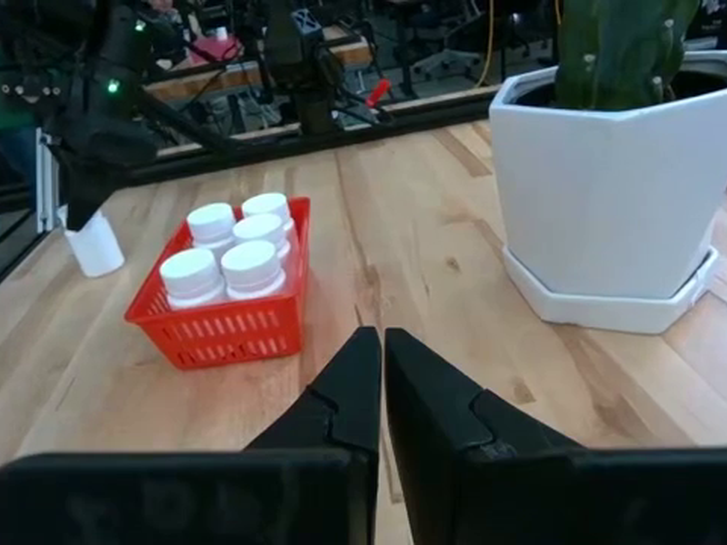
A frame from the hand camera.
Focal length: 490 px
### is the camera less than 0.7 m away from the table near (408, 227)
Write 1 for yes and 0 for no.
1

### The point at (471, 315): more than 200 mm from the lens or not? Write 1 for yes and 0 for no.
1

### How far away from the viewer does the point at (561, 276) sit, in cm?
The point at (561, 276) sits about 30.9 cm away.

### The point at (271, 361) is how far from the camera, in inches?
About 13.2 in from the camera.

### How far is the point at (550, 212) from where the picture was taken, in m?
Approximately 0.291 m.

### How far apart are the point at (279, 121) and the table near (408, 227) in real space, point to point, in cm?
That's roughly 36.0 cm.

